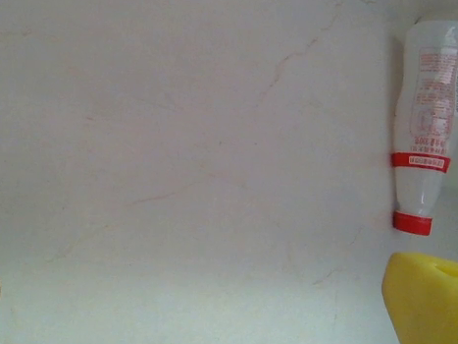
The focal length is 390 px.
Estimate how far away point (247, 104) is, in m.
0.237
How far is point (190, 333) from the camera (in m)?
0.196
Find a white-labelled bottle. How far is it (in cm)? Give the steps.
Location: (430, 108)
Opposite edges: (412, 233), (441, 21)
Apparent size = sqrt((441 - 412)**2 + (233 - 21)**2) = 214 px
Physical size ~ 20.1 cm
Distance from the camera = focal length * physical size / apparent size = 390 * 20.1 / 214 = 36.6 cm
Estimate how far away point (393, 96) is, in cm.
39.3
